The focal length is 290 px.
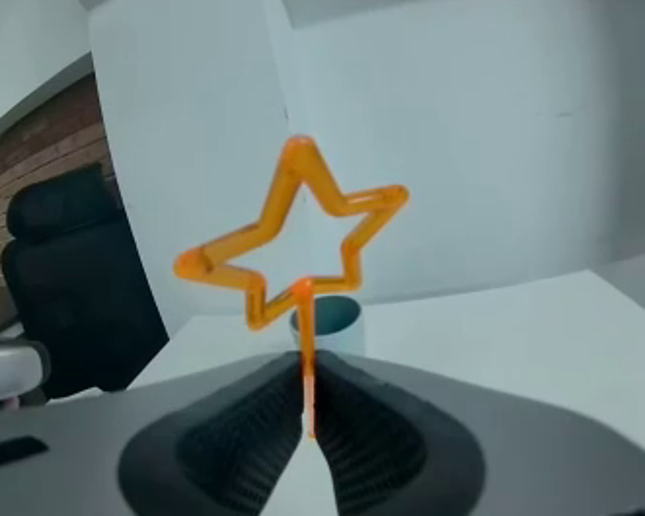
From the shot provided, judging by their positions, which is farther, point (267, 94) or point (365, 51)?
point (365, 51)

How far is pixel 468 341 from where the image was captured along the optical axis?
394mm

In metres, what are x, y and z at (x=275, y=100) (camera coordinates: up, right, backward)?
(0.252, -0.075, -0.425)

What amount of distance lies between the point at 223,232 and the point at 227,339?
195 mm

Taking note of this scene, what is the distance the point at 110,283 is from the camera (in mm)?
669

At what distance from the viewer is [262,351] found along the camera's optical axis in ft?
1.519

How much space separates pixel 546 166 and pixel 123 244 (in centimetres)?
102.9

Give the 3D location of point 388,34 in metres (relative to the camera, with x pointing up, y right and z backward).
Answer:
(0.457, 0.143, -0.497)

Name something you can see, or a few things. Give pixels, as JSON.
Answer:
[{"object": "star stick", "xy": [306, 312]}]

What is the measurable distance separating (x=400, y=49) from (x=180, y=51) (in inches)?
17.17

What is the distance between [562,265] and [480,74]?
1.653ft

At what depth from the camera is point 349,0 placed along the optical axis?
18.79 inches

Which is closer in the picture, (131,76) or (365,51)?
(131,76)

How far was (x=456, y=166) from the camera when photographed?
1.923ft

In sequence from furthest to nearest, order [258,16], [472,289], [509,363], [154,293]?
[472,289] > [154,293] > [258,16] > [509,363]

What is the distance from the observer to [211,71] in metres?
0.418

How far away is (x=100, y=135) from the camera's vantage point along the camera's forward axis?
0.685m

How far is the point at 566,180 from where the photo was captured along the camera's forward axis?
55.4 cm
